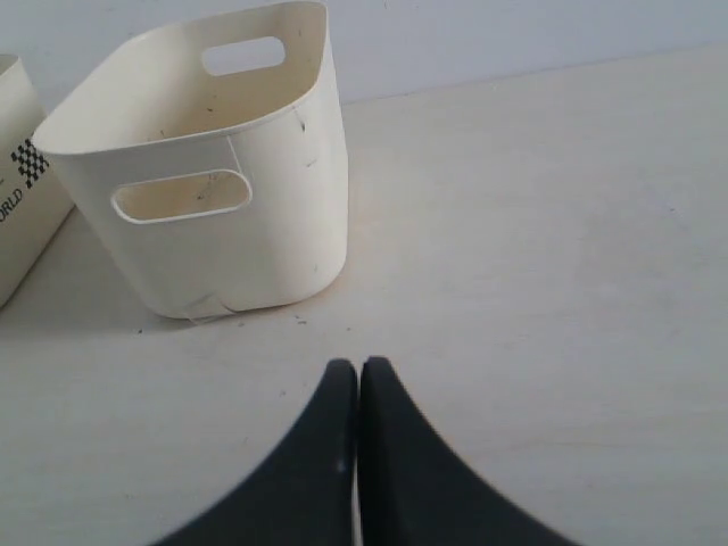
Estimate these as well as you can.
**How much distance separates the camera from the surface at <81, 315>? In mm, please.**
approx. 436 millimeters

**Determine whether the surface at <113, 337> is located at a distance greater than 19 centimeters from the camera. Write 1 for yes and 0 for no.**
1

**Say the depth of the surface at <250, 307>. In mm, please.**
approx. 389 millimeters

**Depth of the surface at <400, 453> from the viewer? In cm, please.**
approx. 8.1 centimeters

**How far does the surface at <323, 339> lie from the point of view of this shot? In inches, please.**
approx. 14.4 inches

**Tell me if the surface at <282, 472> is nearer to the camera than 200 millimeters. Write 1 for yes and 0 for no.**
1

